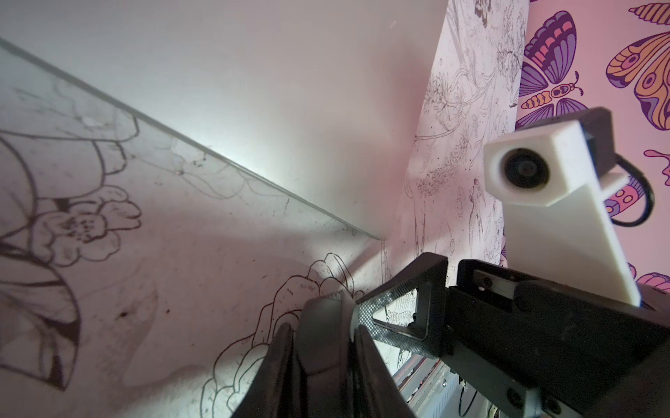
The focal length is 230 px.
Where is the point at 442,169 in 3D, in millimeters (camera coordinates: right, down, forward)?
(125, -35, 248)

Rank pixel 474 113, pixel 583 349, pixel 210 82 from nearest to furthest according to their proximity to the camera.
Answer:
pixel 210 82 → pixel 583 349 → pixel 474 113

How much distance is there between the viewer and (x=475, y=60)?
0.292 meters

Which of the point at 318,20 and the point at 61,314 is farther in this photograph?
the point at 318,20

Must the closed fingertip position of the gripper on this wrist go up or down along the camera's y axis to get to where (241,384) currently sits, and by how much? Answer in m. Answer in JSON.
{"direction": "down", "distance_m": 0.024}

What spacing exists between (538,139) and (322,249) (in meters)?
0.111

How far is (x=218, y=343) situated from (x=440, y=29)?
0.267m

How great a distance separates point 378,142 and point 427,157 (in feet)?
0.290

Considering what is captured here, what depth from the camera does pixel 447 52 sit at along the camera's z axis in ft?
0.744

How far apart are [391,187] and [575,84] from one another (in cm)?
66.1

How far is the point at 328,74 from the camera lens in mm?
117

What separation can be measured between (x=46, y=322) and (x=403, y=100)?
20.0cm

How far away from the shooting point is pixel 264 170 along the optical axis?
9.9 centimetres

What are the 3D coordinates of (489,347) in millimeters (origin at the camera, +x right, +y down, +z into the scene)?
(106, 85, 150)

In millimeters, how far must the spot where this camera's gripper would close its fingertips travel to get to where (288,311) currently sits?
29

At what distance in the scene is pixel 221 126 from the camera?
85 mm

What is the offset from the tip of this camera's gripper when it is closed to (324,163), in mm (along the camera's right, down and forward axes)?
(0, -71, 27)

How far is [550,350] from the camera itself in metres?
0.121

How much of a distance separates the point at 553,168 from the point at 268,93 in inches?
4.99

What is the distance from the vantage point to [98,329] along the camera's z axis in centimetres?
6.9

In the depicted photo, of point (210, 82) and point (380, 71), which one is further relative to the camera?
point (380, 71)

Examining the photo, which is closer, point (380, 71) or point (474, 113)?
point (380, 71)

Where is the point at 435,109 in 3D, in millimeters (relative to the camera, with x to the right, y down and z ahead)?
(105, -84, 221)

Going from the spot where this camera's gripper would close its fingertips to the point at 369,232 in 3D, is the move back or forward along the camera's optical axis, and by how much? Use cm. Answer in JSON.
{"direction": "forward", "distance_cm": 6.0}

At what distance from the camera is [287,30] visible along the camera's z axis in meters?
0.099

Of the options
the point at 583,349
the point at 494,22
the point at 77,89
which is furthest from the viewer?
the point at 494,22

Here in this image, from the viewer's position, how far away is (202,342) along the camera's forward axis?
91 mm
